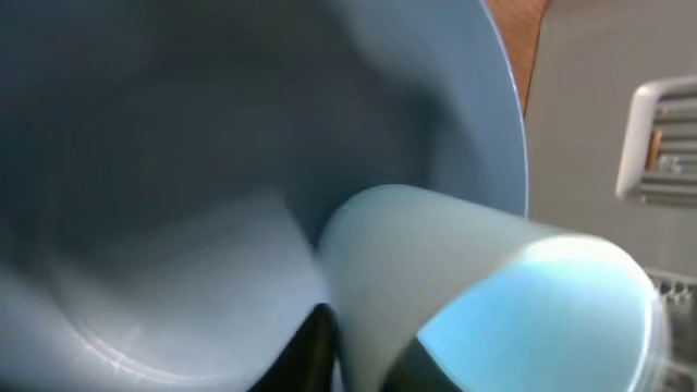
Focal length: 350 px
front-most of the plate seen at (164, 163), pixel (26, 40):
pixel (26, 40)
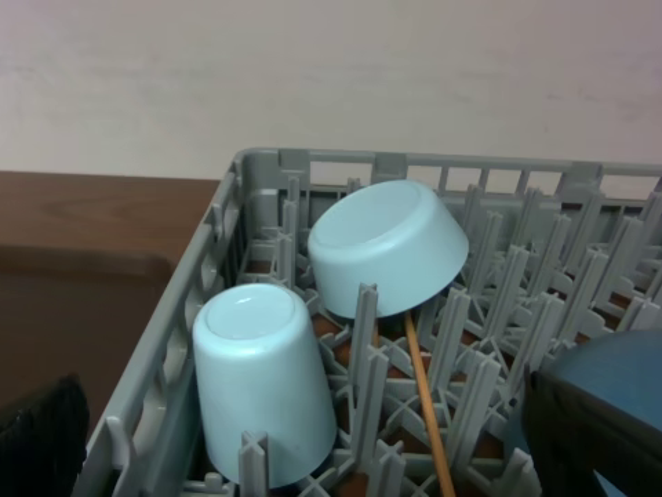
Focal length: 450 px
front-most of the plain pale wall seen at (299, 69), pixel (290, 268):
pixel (290, 268)
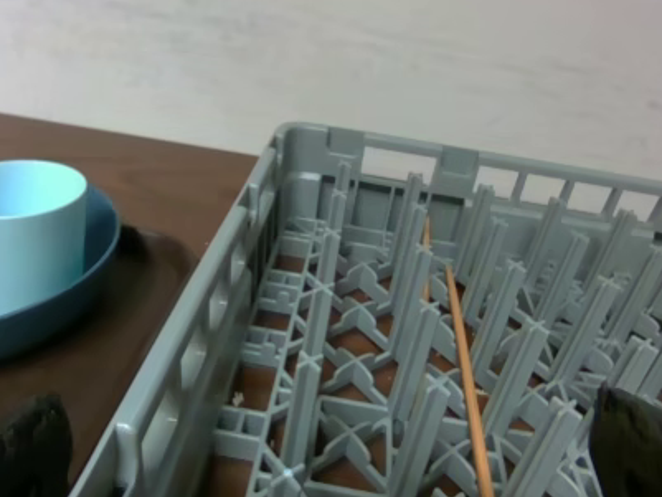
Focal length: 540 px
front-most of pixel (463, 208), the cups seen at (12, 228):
the cups seen at (12, 228)
